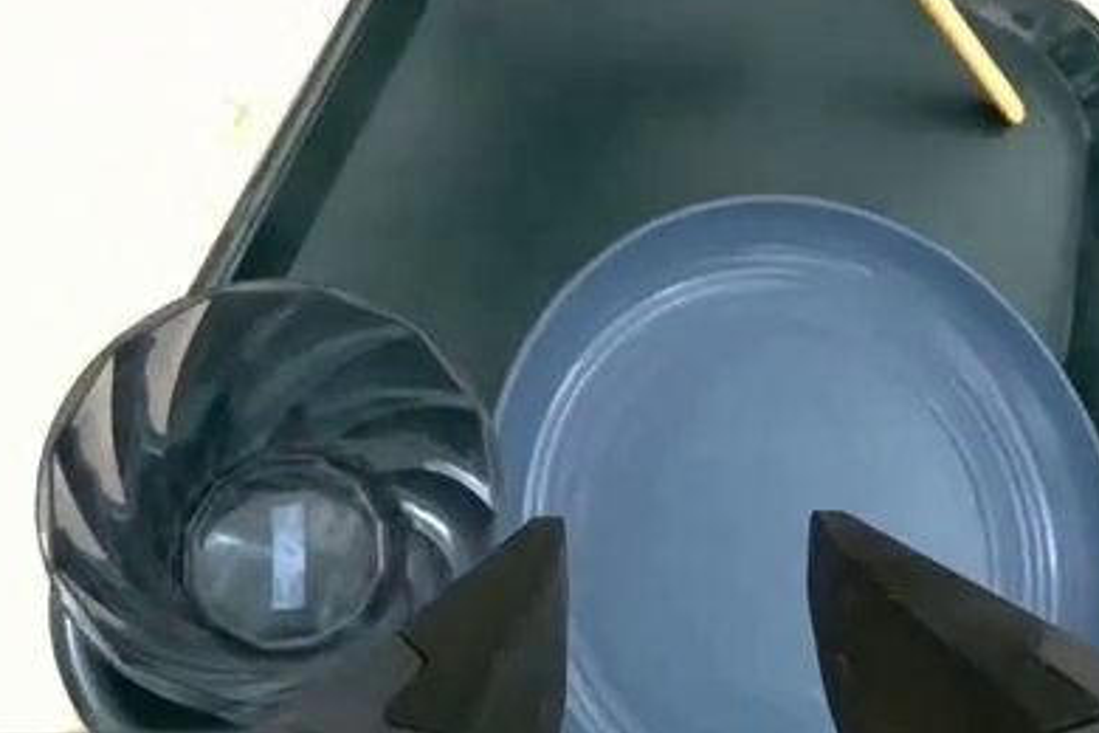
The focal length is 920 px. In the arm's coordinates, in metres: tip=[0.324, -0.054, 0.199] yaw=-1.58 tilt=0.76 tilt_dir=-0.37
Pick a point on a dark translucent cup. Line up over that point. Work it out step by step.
Dark translucent cup: pixel (204, 553)
Spot straight below the gripper: (431, 664)
Gap right in the picture: about -0.070 m
Gap up in the picture: about 0.029 m
Picture right, in the arm's axes = (cos(yaw), sin(yaw)) = (cos(-1.58), sin(-1.58)) = (-0.009, -1.000)
Picture up, in the arm's axes = (-sin(yaw), cos(yaw)) = (1.000, -0.009)
Move = gap right * picture right + gap up * picture up = -0.070 * (-0.009, -1.000) + 0.029 * (1.000, -0.009) = (0.030, 0.070) m
Goal = tip + move = (0.324, -0.054) + (0.030, 0.070) = (0.354, 0.016) m
Distance to move = sqrt(0.030^2 + 0.070^2) = 0.076 m
Lined up to begin with (within 0.02 m)? 0.076 >= 0.02, so no
